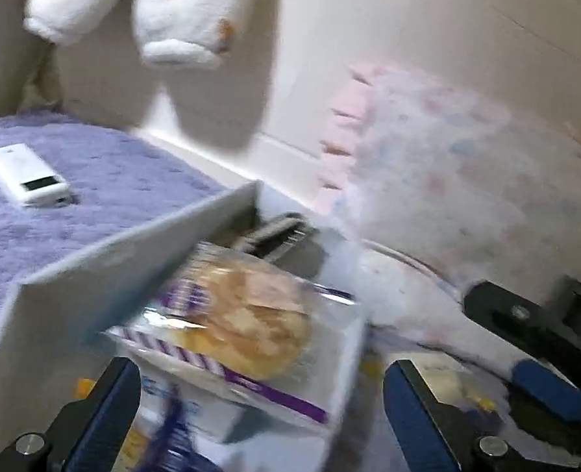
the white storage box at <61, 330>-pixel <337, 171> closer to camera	The white storage box at <61, 330>.
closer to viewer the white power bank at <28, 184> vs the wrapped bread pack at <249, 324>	The wrapped bread pack.
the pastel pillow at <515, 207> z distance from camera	16 inches.
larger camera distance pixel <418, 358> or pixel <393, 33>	Pixel <393, 33>.
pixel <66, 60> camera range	25 inches.
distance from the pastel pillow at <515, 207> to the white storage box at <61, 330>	17 inches.
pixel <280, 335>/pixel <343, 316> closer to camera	Pixel <280, 335>.
